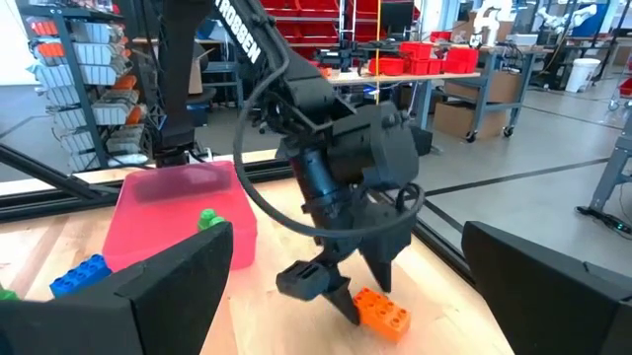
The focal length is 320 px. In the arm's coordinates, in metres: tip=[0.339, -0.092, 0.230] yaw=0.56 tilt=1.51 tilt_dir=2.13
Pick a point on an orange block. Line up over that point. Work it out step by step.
Orange block: at (385, 317)
Spot straight below the gripper: below the image
Error right in the image ≈ 0.061 m
Error up in the image ≈ 0.162 m
Image right, in the arm's axes = (cos(yaw), sin(yaw)) = (cos(0.56), sin(0.56)) = (0.847, 0.531)
Image up, in the arm's axes = (-sin(yaw), cos(yaw)) = (-0.531, 0.847)
Move = error right * image right + error up * image up = 0.061 * (0.847, 0.531) + 0.162 * (-0.531, 0.847) = (-0.034, 0.170) m
Goal = tip + move = (0.339, -0.092) + (-0.034, 0.170) = (0.305, 0.078) m
Length of the move = sqrt((-0.034)^2 + 0.170^2) = 0.173 m
Already lined up (within 0.02 m)? 0.173 >= 0.02, so no
